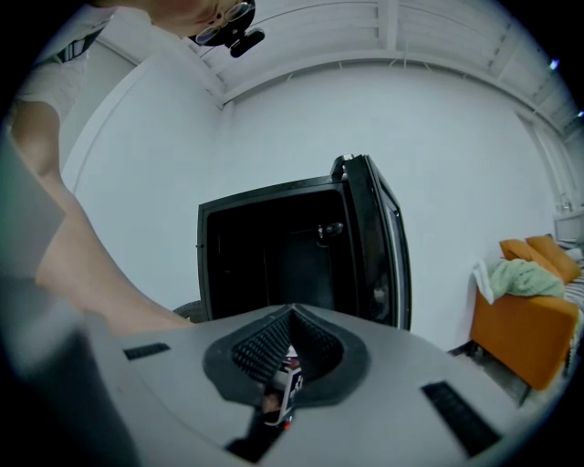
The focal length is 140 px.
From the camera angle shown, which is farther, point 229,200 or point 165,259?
point 165,259

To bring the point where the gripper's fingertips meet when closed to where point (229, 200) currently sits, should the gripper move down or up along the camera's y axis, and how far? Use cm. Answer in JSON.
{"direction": "up", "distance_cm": 13.2}

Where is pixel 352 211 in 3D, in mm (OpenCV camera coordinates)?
(101, -40, 224)

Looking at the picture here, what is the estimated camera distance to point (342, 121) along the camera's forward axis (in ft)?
2.762

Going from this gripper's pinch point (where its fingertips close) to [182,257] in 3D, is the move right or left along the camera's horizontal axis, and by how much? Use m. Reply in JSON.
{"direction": "left", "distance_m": 0.725}

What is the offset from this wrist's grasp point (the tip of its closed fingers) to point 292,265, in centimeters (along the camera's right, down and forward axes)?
(0.3, 7.4, 43.8)

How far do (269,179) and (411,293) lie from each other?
1.020 metres

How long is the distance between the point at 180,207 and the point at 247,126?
0.962m

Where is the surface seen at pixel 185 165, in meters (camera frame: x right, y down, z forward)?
(-0.821, -0.525, 0.830)

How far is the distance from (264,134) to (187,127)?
674mm

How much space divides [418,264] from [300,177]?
0.897 meters

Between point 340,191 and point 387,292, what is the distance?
18.9 centimetres

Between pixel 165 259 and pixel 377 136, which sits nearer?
pixel 165 259

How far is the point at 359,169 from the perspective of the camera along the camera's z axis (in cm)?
19.8

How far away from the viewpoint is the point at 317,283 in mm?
513

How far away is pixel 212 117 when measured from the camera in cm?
107.3

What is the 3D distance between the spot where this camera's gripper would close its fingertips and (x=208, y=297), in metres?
0.268

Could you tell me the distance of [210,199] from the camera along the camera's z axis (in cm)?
105.0

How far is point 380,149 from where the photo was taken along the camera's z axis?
0.746 meters

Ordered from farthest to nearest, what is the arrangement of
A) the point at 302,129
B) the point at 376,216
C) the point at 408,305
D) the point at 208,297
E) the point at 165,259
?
1. the point at 302,129
2. the point at 165,259
3. the point at 408,305
4. the point at 208,297
5. the point at 376,216

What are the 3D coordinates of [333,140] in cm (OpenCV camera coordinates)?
(28.4, -66.8, 84.5)

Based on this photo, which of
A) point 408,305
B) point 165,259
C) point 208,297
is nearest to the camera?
point 208,297

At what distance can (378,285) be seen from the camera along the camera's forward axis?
0.175 meters

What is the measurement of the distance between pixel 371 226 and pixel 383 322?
0.145 m

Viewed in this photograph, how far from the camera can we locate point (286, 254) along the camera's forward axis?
55.6cm

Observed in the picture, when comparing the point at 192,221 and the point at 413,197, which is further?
the point at 192,221

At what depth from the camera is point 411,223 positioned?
65.3cm
